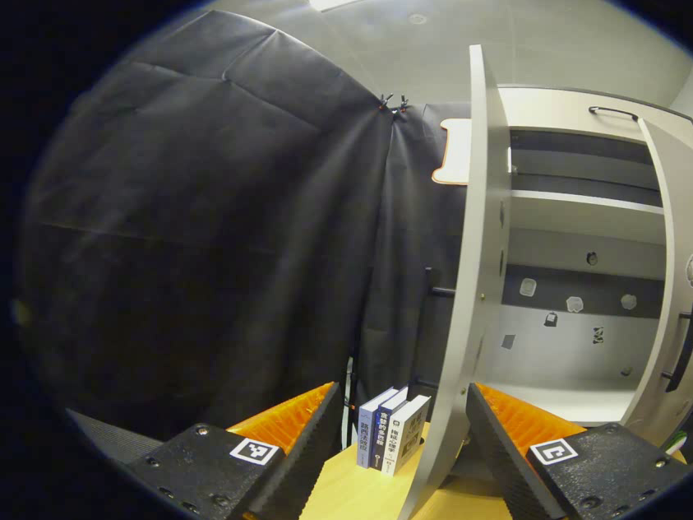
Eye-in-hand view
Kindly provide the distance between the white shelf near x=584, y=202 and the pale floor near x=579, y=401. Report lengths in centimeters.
45.6 cm

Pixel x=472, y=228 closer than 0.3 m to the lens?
yep

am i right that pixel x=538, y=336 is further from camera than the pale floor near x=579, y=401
yep

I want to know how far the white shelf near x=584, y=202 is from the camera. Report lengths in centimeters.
30.5 cm

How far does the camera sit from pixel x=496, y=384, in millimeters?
446 mm

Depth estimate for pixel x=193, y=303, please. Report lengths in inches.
16.7 in

